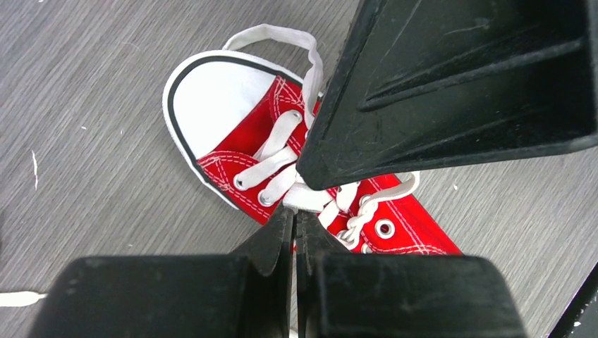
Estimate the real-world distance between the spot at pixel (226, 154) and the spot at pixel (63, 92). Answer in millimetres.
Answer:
132
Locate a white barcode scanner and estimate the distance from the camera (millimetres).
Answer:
can't see any white barcode scanner
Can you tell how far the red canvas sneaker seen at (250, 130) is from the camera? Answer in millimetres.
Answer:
171
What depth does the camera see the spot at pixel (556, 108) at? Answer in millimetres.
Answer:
77
